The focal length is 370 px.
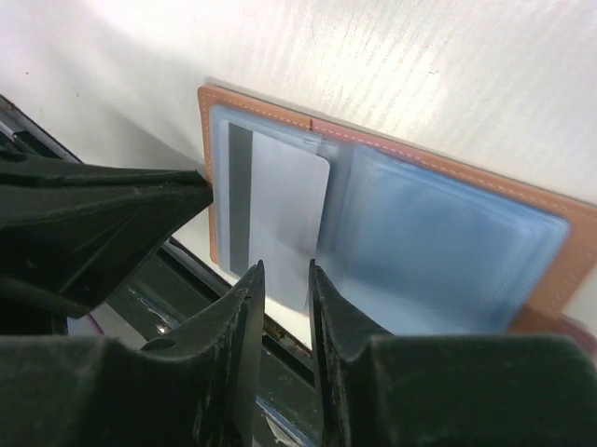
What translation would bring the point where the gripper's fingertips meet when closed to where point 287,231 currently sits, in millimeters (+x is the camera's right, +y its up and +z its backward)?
(0, 17, -15)

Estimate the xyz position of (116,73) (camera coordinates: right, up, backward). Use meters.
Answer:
(-0.099, 0.082, -0.195)

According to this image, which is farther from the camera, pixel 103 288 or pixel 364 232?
pixel 103 288

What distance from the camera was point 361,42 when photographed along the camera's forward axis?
0.119 meters

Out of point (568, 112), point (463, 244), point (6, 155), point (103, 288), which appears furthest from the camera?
point (103, 288)

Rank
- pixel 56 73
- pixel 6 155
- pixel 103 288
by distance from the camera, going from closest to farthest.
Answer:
pixel 6 155, pixel 103 288, pixel 56 73

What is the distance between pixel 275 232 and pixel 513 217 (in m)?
0.096

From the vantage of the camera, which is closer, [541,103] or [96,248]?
[541,103]

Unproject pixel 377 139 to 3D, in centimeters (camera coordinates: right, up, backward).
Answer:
(2.7, 3.1, -13.0)

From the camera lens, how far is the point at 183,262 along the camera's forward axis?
0.255 meters

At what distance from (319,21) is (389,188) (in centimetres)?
6.2

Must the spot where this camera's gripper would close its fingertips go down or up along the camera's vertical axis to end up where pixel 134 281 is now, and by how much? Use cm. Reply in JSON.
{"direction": "down", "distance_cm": 2.7}

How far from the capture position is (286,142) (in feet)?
0.469

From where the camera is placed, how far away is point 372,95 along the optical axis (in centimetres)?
12.5

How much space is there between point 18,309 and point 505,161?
202 mm

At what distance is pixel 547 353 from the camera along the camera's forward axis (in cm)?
3.3

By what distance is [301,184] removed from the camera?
5.82 inches

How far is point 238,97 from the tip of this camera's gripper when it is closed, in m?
0.076

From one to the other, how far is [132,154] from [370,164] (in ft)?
0.512

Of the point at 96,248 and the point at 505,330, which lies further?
the point at 96,248

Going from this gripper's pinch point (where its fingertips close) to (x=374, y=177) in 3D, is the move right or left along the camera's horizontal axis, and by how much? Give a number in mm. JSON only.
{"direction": "right", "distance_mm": 33}

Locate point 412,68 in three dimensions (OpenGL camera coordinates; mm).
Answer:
(35, 49, -114)

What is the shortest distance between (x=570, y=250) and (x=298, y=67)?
4.31 inches

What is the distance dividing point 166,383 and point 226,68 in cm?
13.8

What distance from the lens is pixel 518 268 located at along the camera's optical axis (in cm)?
11.6

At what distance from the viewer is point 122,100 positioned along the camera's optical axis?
20.2 cm

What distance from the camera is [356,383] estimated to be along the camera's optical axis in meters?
0.044
